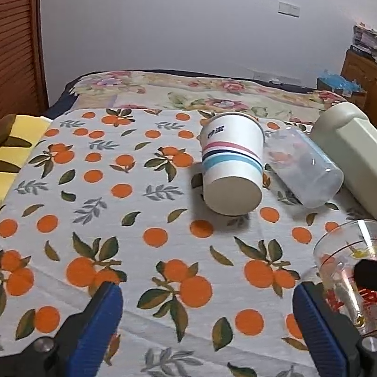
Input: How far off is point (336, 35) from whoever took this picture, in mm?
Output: Maybe 1876 mm.
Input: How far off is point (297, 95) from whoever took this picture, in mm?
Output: Maybe 1368 mm.
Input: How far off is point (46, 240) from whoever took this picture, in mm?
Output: Maybe 219 mm.
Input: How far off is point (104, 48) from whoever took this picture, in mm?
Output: Maybe 1902 mm.
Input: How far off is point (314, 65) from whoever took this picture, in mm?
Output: Maybe 2073 mm.
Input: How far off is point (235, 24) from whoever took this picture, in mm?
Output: Maybe 1860 mm.
